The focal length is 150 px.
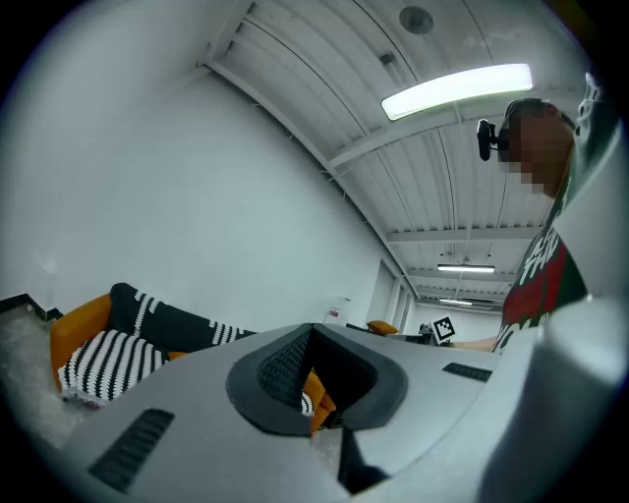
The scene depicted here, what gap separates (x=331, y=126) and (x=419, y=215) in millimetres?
1637

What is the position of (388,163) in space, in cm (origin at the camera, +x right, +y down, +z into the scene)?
(84.7, -97.5, 138.8)

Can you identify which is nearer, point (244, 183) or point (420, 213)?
point (244, 183)

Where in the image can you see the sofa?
[109, 359]

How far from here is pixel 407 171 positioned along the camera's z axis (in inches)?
53.76

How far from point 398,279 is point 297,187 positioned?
3.115 meters

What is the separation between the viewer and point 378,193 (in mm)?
1808

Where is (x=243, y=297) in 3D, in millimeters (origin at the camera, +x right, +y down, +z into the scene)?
(-539, 358, 1088)

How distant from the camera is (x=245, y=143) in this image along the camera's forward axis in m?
1.070

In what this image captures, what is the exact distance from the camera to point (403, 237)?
2.215 meters

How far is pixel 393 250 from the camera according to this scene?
100.26 inches

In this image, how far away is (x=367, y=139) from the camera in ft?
3.703

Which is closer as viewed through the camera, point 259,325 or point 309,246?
point 259,325

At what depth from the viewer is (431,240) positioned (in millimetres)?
1869

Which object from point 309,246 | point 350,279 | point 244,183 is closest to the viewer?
point 244,183

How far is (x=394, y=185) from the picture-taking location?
1594 millimetres

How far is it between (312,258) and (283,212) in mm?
553

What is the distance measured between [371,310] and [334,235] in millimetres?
1632
